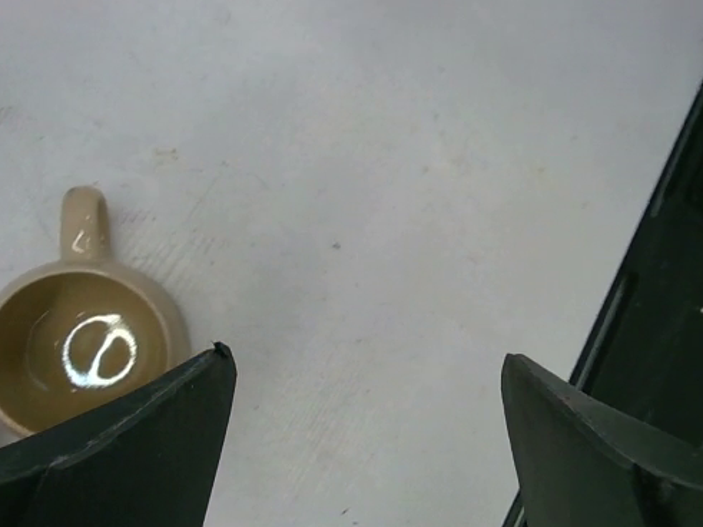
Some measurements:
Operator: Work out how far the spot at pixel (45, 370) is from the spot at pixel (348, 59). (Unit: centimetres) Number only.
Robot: 28.8
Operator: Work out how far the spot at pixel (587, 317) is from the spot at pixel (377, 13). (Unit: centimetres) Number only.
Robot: 29.4
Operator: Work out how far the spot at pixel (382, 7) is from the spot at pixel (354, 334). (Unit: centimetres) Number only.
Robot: 24.7
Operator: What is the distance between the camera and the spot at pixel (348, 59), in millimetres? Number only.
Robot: 422
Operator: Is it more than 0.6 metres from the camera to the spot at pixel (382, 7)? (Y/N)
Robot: N.
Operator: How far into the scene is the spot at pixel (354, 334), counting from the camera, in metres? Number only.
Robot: 0.399
